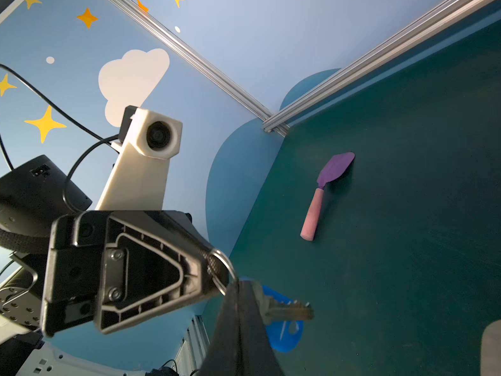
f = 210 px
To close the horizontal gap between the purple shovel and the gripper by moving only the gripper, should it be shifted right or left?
right
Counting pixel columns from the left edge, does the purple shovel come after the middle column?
yes
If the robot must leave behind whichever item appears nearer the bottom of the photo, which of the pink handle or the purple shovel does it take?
the purple shovel
